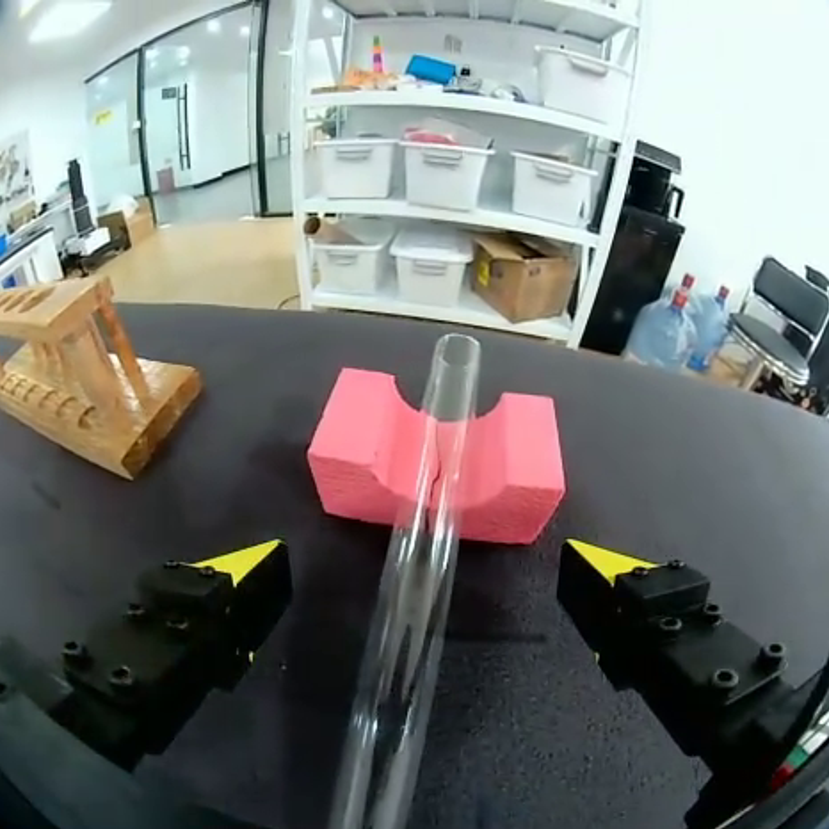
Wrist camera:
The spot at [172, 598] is 5.2 cm above the work surface.
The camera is 12.7 cm above the work surface.
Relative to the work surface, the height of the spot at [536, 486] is 3.8 cm.
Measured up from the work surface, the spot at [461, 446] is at 3.1 cm.
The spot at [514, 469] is 3.9 cm above the work surface.
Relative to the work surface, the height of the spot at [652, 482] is 0.0 cm.
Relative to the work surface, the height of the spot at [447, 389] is 3.7 cm.
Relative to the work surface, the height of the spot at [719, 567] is 0.0 cm.
